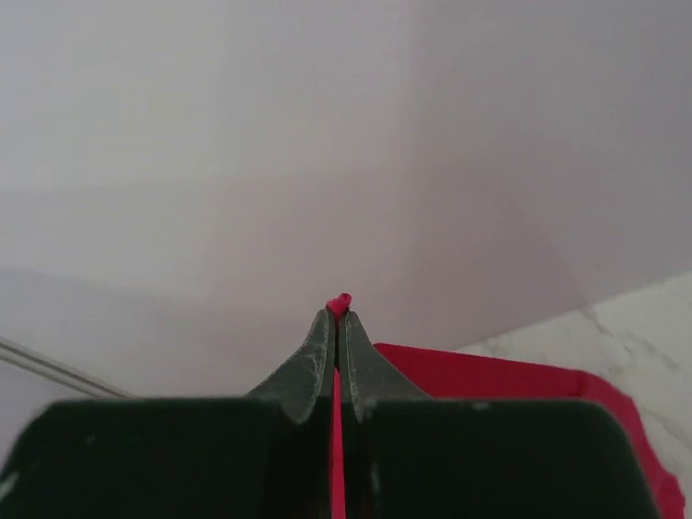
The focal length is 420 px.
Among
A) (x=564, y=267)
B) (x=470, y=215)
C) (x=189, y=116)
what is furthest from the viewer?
(x=564, y=267)

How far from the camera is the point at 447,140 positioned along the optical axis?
1.524ft

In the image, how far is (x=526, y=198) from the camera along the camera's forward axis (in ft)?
1.70

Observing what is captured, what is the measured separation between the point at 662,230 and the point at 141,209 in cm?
68.6

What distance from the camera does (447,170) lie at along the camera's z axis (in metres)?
0.49

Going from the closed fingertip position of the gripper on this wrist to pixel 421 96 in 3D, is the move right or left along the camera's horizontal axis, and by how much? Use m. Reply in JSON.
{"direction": "right", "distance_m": 0.081}

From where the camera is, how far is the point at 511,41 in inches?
15.27

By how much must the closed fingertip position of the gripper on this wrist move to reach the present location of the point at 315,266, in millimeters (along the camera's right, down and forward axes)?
(-41, -12, 476)

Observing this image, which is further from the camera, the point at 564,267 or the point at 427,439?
the point at 564,267

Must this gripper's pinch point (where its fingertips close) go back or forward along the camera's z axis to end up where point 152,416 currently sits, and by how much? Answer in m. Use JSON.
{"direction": "back", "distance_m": 0.115}

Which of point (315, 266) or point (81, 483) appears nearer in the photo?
point (81, 483)

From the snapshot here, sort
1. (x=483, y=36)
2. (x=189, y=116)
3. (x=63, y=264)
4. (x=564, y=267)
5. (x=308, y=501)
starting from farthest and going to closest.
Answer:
(x=63, y=264) > (x=564, y=267) > (x=189, y=116) > (x=483, y=36) > (x=308, y=501)

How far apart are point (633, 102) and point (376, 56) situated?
0.871 ft

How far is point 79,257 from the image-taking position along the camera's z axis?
633mm

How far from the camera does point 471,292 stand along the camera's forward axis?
65.4 centimetres

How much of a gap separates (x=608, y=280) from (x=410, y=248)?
30.4cm

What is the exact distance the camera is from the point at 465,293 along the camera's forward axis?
0.66m

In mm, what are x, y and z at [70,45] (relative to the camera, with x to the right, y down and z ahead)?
(-267, -210, 409)

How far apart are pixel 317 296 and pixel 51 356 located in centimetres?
61.4

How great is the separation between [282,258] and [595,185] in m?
0.41

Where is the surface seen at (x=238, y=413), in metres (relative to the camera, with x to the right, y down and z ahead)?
(-0.008, 0.012, 0.034)

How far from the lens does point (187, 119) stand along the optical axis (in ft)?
1.51

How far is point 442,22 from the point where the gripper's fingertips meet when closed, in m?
0.34

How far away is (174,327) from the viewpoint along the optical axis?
0.77 metres

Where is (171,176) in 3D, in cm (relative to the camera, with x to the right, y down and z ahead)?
(-21.2, -10.3, 51.7)

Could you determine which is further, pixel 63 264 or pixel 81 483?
pixel 63 264

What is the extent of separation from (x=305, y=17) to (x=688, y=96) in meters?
0.39
